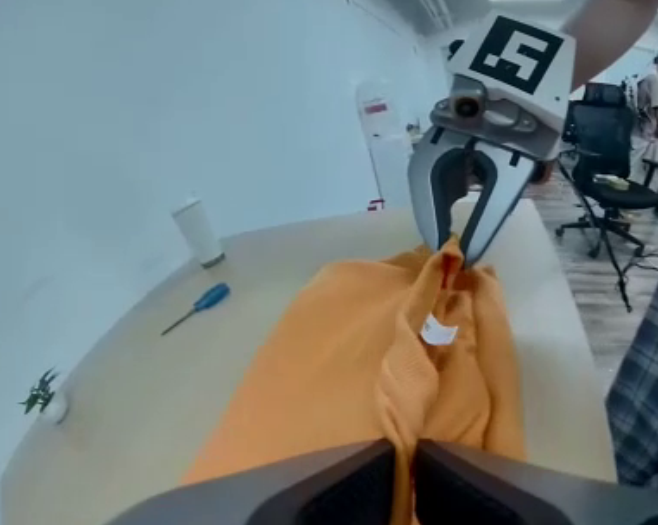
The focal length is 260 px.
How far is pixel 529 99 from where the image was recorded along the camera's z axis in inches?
5.27

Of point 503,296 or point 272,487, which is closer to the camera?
point 272,487

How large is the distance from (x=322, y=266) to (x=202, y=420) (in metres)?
0.299

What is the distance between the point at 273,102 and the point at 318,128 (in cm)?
38.8

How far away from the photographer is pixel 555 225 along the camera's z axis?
165.9cm

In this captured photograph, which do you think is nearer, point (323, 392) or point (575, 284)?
point (323, 392)

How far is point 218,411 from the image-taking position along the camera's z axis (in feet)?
0.827

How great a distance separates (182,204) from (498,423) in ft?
2.491

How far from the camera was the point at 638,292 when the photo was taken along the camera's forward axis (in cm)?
79.4

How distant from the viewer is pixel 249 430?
0.657 feet

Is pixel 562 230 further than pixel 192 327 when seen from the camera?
Yes

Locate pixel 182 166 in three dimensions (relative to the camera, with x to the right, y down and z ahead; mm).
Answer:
(-517, -341, 905)

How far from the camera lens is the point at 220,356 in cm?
34.2

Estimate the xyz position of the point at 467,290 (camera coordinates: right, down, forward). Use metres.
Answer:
(0.138, 0.026, 0.238)

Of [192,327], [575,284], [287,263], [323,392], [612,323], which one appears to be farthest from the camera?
[575,284]

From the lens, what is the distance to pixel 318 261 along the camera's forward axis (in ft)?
1.617

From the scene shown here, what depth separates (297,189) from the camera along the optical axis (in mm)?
1431

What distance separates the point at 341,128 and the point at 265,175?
2.858 feet

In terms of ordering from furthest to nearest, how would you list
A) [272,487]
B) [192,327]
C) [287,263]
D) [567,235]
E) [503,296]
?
[567,235], [287,263], [192,327], [503,296], [272,487]

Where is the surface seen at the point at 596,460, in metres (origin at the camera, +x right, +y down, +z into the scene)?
(0.163, 0.121, 0.076)

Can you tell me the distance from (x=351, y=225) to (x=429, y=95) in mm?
4131

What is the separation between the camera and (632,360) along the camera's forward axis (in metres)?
0.153

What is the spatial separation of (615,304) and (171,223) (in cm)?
198.1
